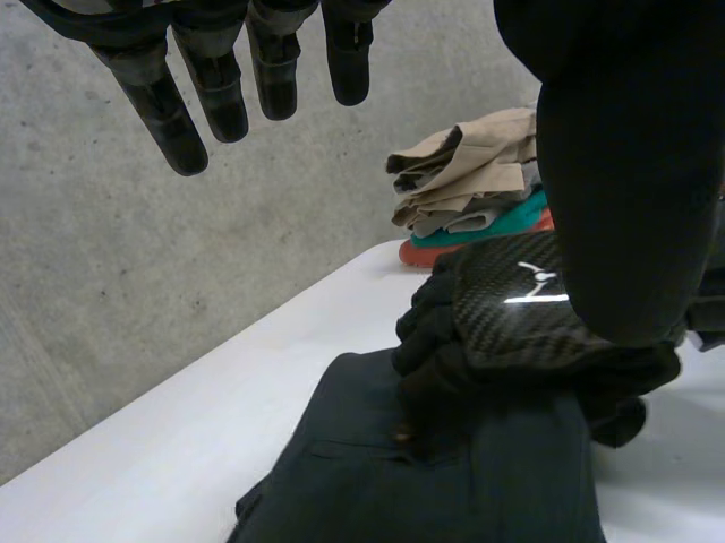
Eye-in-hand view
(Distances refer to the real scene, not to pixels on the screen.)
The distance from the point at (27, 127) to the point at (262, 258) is 37.2 centimeters.
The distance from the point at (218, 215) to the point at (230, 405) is 34.9 centimeters.
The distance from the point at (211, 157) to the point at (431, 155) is 36.7 centimeters.
